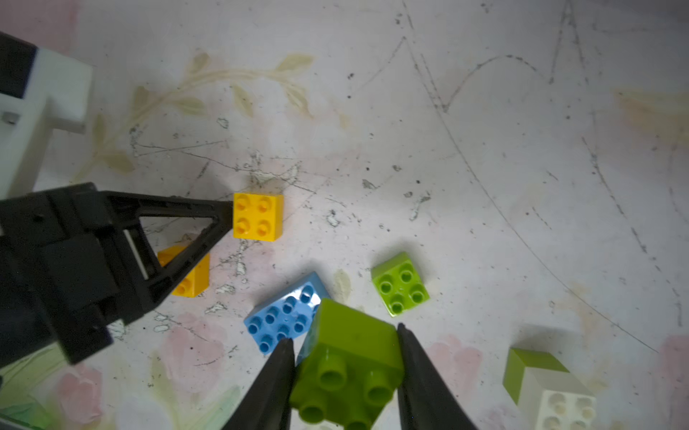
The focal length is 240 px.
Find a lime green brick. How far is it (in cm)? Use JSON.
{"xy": [522, 359], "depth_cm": 18.2}
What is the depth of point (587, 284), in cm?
18.2
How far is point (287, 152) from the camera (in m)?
0.188
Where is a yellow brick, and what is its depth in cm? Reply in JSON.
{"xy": [257, 220], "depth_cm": 17.4}
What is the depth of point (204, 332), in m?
0.214
